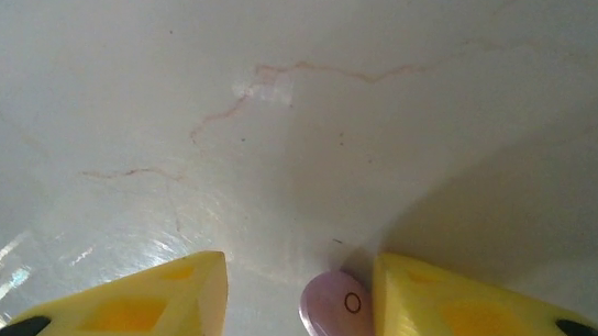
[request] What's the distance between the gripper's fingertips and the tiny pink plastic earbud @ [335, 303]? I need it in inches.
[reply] About 0.4 inches from the tiny pink plastic earbud @ [335, 303].
